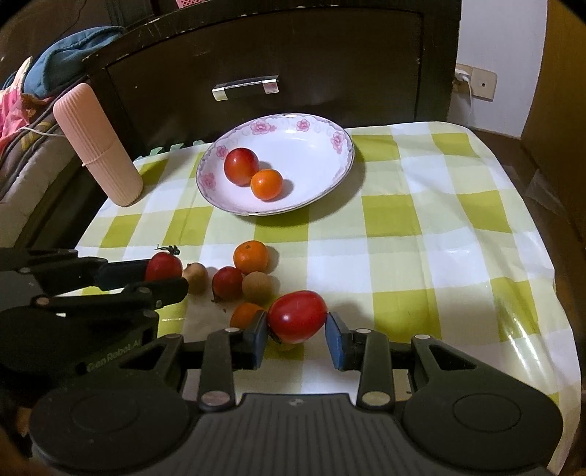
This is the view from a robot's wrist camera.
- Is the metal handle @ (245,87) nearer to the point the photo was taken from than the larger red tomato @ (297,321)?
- Nope
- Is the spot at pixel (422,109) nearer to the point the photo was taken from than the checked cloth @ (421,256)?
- Nope
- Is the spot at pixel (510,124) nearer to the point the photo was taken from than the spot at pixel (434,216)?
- Nope
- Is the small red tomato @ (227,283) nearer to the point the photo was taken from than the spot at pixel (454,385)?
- Nope
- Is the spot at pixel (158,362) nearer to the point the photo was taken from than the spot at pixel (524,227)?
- Yep
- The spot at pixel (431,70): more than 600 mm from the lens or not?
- Nope
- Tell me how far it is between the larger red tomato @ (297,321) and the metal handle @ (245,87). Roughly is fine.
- Roughly 313 mm
